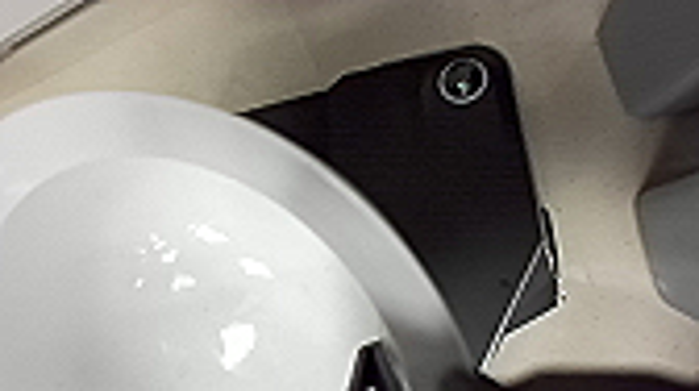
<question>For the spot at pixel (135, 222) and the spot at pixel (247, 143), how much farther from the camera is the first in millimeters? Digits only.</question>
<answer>38</answer>
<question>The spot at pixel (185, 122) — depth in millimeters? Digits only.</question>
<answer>137</answer>
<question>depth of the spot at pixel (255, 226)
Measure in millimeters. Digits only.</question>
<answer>170</answer>
